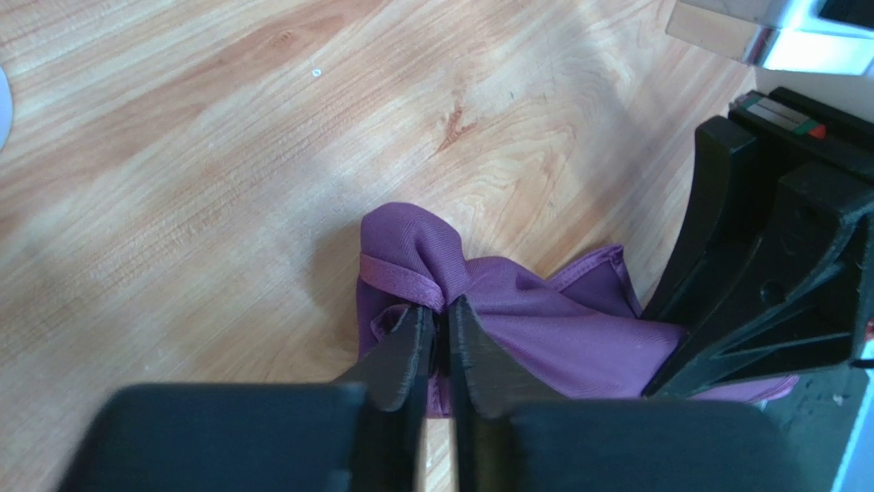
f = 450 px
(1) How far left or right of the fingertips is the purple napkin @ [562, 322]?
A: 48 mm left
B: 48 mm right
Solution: B
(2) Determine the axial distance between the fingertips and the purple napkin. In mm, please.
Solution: 11 mm
